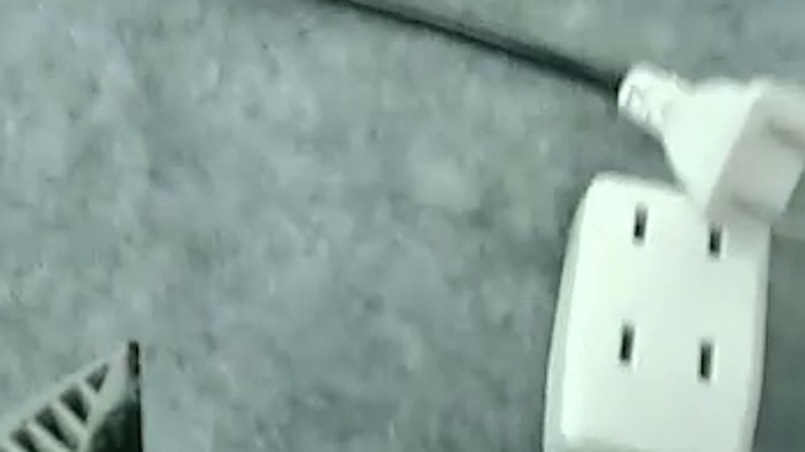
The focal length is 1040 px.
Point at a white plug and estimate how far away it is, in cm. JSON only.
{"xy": [736, 141], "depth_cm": 16.3}
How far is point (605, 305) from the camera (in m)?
0.169
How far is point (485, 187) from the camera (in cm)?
20.3
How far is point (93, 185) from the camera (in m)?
0.212
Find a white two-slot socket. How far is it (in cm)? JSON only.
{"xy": [660, 314], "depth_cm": 16.7}
